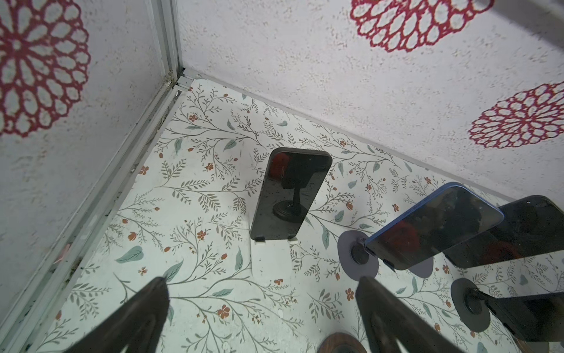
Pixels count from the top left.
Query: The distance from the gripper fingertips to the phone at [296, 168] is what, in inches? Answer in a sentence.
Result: I estimate 5.3 inches.
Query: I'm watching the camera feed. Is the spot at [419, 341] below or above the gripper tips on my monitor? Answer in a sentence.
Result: In the photo, the spot at [419, 341] is below the gripper tips.
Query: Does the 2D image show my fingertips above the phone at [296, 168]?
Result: No.
